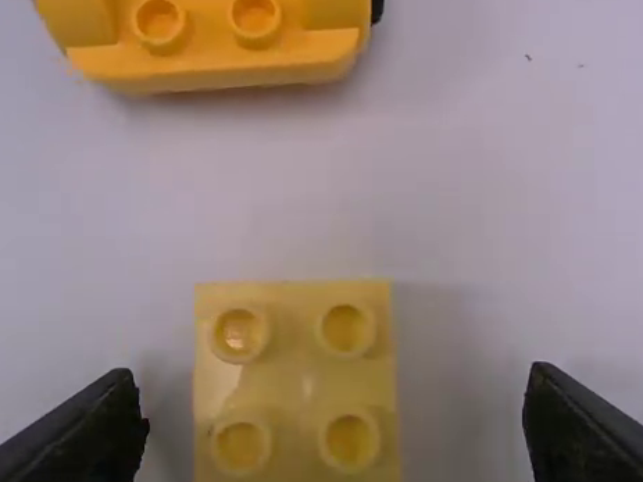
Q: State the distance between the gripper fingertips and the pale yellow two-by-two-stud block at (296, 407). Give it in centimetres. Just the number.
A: 1.2
